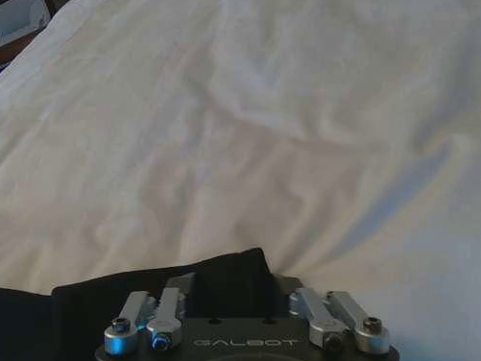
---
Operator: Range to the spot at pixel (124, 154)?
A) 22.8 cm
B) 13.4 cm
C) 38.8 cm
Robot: C
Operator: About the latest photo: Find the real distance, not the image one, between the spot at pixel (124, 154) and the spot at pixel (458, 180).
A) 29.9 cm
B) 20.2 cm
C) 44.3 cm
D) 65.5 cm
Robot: A
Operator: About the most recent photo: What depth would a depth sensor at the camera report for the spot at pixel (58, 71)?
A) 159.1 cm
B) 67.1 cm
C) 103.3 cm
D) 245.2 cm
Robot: B
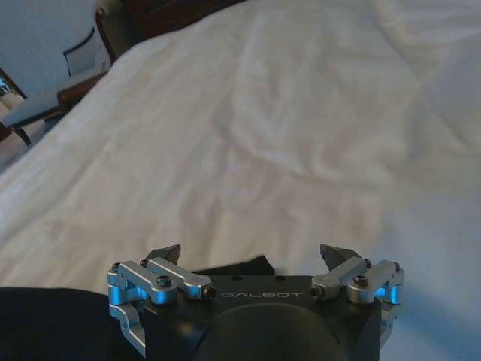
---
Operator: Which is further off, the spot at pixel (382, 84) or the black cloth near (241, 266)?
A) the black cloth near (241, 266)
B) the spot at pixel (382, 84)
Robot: B
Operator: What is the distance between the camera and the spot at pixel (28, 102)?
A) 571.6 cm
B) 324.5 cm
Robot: B
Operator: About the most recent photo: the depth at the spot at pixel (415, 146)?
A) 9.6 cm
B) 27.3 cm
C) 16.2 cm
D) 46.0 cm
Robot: B
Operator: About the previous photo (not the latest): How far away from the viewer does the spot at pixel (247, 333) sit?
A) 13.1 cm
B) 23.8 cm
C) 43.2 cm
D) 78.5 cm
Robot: A
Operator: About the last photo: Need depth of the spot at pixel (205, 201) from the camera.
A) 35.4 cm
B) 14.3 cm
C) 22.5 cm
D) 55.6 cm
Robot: A
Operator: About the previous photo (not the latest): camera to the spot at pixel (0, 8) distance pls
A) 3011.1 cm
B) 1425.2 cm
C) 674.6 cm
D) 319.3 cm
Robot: D
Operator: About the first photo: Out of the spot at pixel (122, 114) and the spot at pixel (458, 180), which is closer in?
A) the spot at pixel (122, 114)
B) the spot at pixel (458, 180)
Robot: B
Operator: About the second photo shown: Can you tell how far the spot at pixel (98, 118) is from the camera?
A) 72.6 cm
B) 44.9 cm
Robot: A
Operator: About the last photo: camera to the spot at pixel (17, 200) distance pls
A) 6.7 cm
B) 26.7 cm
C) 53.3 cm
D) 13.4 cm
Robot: C
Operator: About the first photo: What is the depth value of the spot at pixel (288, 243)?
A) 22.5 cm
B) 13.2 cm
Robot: A
